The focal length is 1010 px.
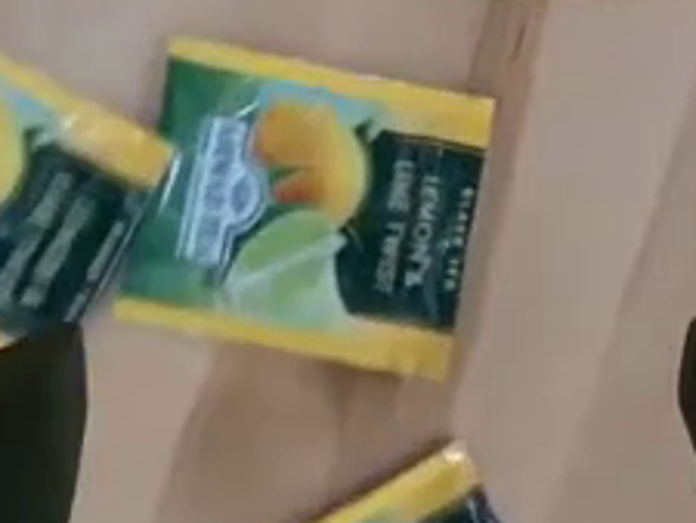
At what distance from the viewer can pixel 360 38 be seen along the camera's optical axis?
0.769 ft

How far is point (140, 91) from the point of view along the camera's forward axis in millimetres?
227

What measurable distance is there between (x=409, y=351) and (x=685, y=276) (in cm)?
7.1

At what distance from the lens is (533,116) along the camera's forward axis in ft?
0.791

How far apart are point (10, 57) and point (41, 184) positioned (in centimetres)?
3.0

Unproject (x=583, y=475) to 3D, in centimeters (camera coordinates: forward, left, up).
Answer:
(24.3, -5.5, -5.0)

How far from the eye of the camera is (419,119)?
235 mm

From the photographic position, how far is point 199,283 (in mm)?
226

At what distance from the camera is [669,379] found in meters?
0.246

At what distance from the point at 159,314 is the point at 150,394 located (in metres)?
0.018

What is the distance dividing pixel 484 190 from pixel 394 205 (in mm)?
23

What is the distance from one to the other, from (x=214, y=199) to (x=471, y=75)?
0.221ft

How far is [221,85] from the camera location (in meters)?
0.227

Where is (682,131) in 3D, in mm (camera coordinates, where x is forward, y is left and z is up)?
(247, -81, 32)

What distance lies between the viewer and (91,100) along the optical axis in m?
0.225

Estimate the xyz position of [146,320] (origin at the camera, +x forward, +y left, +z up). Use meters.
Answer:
(0.225, 0.045, -0.013)

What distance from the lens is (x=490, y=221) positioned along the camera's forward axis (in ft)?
0.786

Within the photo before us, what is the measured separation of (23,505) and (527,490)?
0.561 ft
